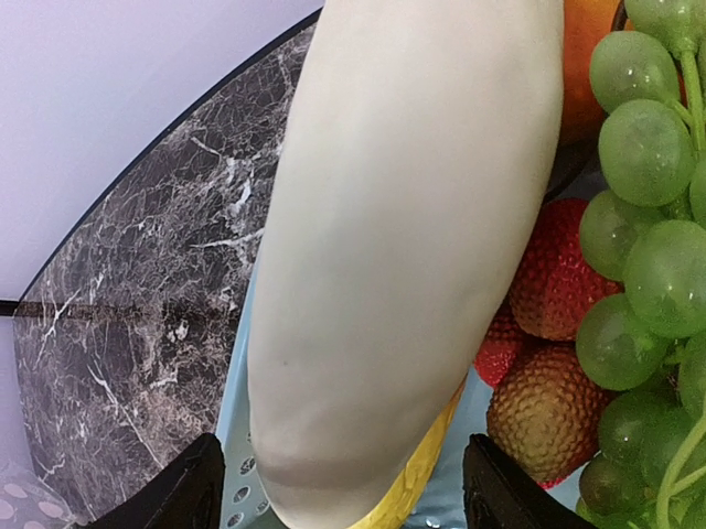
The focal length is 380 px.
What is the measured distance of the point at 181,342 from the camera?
25.1 cm

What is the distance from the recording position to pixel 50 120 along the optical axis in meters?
0.26

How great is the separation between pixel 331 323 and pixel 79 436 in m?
0.47

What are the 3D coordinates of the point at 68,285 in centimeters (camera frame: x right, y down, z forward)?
(-33.9, 2.6, 38.3)

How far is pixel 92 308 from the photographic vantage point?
0.34 metres

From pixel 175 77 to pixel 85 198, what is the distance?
22.2 cm

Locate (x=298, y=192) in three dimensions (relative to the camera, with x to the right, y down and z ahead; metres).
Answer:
(-0.008, -0.013, 0.068)

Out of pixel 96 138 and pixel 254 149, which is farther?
pixel 96 138

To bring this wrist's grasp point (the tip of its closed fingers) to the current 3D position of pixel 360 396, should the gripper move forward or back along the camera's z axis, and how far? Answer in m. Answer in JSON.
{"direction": "back", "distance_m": 0.021}

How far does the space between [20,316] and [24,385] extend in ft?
0.43

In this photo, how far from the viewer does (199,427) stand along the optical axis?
23.6 cm

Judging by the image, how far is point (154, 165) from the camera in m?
0.30

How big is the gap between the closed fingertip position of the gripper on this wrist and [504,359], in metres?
0.05

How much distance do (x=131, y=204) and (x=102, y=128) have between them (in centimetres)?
8.4

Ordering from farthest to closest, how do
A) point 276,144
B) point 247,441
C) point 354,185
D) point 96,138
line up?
point 96,138, point 276,144, point 247,441, point 354,185

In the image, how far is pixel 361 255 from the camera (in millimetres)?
64

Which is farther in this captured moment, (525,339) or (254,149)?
(254,149)

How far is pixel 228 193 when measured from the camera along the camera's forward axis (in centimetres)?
24.0

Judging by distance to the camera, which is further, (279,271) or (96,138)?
(96,138)

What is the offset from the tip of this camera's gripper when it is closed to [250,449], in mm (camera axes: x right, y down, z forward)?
(-32, 11, 22)

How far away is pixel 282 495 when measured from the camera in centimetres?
8.9

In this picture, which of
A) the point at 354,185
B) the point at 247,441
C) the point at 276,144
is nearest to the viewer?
the point at 354,185

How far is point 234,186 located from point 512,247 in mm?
207

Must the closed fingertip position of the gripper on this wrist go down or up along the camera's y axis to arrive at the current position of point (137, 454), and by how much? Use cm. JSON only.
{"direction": "down", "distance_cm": 12.0}

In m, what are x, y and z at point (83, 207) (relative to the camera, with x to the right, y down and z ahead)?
(-0.330, -0.073, 0.400)

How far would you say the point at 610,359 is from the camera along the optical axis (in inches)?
2.13
